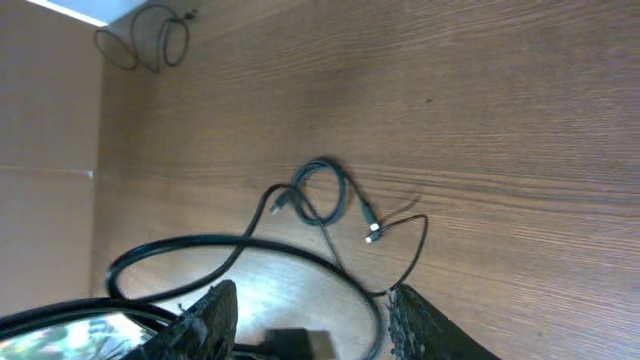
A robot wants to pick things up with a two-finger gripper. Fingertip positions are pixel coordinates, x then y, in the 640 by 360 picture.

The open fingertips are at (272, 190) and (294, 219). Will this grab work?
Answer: Yes

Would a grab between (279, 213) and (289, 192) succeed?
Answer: No

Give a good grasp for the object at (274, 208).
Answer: [[280, 191], [293, 207]]

